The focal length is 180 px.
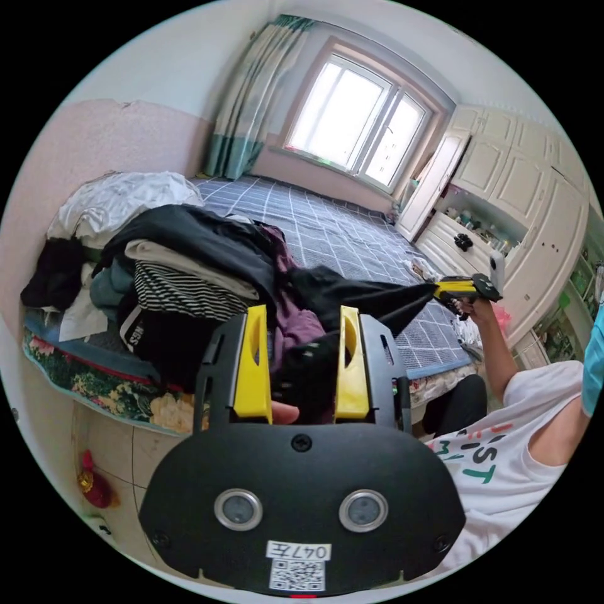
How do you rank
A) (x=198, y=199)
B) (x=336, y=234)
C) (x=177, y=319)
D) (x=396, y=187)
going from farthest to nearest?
(x=396, y=187) > (x=336, y=234) > (x=198, y=199) > (x=177, y=319)

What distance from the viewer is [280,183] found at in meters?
1.607

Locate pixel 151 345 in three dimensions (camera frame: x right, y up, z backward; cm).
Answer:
(-22.5, -5.7, -19.9)

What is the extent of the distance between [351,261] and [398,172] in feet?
6.714

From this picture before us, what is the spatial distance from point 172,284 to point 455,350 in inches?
42.25

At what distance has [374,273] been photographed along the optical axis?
86.4 cm

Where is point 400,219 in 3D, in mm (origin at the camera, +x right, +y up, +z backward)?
(1215, 1110, -1894)

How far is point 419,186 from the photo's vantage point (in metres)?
1.545

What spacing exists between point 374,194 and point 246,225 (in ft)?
7.028

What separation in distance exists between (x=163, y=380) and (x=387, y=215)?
2.660m

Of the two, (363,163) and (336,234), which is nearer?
(336,234)

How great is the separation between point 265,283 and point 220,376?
0.804 ft

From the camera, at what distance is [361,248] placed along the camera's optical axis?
105.9 cm

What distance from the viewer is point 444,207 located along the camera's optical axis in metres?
1.395

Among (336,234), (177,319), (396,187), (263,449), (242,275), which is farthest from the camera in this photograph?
(396,187)

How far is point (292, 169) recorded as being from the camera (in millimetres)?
1565

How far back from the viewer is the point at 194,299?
0.220 m

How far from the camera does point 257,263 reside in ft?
1.089

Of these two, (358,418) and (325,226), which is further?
(325,226)

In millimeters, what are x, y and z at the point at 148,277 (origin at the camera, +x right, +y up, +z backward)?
(-211, 40, -181)

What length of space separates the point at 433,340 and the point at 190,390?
0.851m

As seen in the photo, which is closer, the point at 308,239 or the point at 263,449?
the point at 263,449

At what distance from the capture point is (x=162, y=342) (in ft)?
0.672
